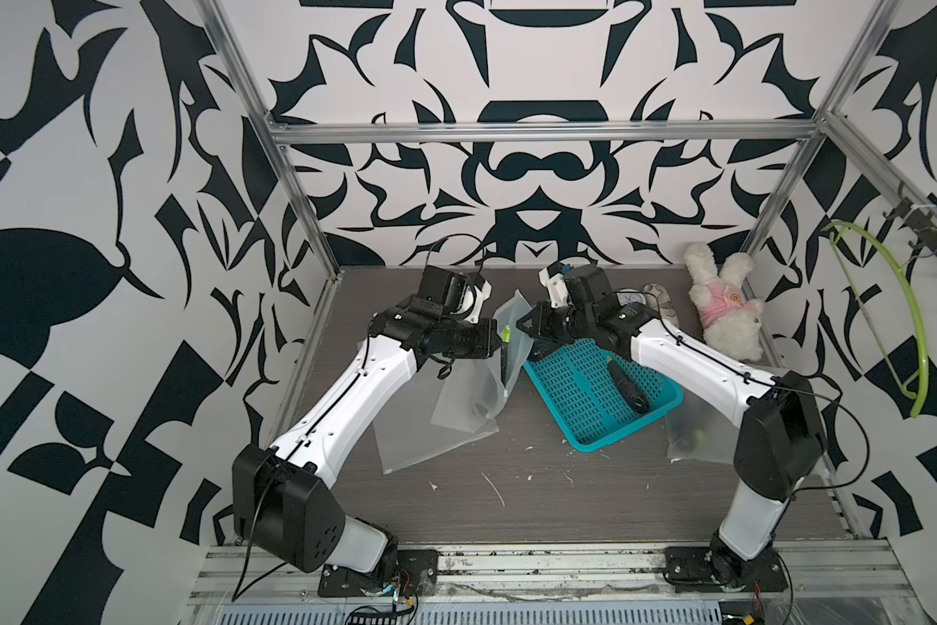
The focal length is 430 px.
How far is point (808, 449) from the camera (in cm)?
49.9
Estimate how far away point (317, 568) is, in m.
0.446
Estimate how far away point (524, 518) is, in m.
0.814
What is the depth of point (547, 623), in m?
0.712
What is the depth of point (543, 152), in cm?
100.7
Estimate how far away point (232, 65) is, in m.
0.811
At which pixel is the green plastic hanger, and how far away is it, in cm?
(917, 387), 67.6 cm
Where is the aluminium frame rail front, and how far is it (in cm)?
(867, 575), 76.4 cm
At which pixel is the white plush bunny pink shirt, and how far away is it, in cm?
(728, 315), 100.9 cm
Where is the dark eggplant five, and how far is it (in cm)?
(635, 395), 93.1 cm
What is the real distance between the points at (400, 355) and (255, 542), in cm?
23.4
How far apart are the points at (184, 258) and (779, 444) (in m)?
0.913
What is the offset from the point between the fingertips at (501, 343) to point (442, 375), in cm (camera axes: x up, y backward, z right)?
-4.2, 12.4, -8.7
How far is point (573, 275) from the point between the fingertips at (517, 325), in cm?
21.0
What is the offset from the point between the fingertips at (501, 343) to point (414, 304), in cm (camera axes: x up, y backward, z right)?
7.0, 18.3, -11.7
